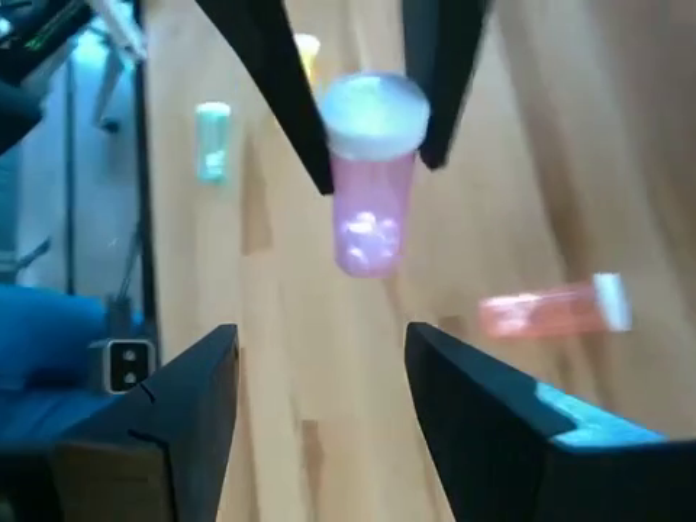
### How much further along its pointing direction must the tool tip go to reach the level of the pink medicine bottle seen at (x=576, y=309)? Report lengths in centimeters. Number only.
11.7

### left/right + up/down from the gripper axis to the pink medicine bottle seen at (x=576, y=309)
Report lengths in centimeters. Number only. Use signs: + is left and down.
-13.6, 4.9

